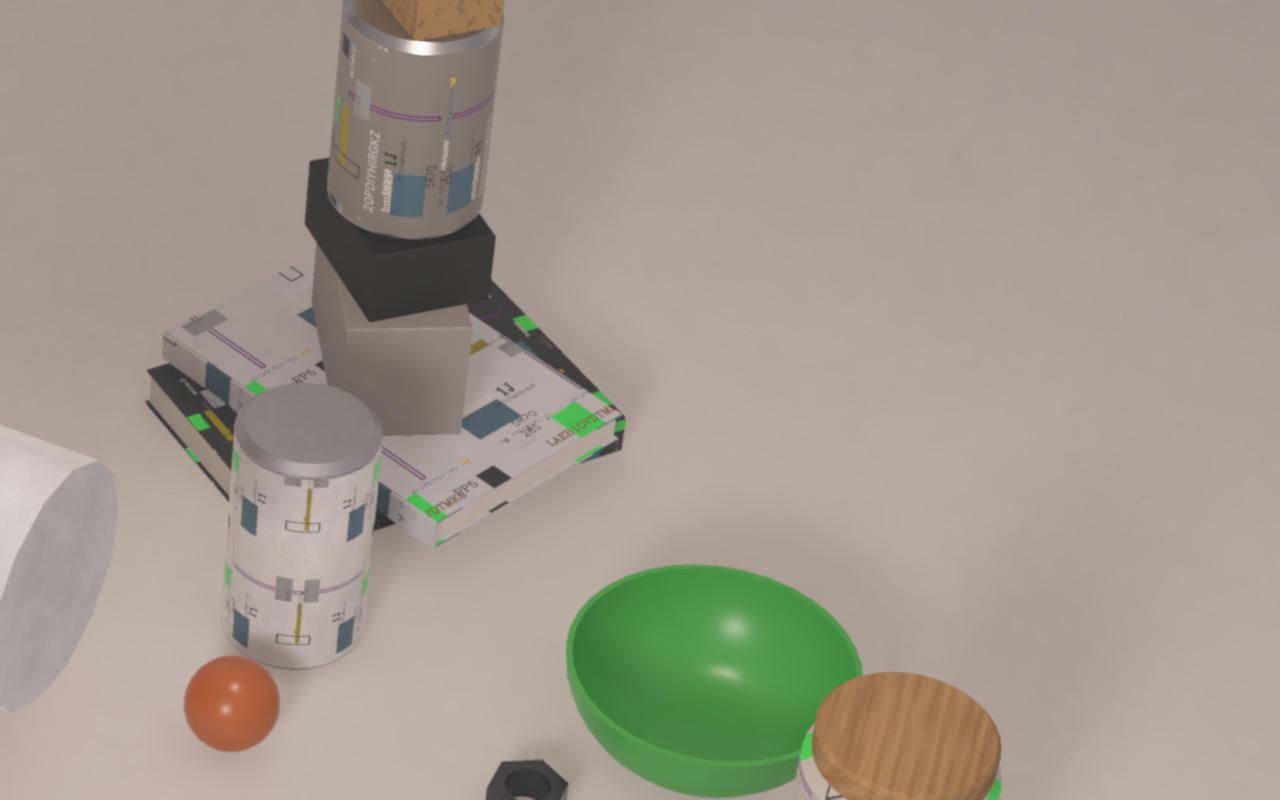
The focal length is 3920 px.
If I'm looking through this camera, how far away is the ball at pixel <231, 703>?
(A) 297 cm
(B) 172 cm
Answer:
B
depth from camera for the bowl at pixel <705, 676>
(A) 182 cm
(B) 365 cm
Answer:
A
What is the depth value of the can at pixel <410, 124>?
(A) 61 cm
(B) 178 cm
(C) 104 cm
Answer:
B
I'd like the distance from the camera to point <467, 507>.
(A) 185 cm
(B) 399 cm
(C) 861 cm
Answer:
A
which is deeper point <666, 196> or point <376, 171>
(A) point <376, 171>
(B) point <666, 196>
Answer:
B
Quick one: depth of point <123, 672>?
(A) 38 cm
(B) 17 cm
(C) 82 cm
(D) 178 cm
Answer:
D
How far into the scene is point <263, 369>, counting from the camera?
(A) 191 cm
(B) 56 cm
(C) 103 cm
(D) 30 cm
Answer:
A
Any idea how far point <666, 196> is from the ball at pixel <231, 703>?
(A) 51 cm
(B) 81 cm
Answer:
A
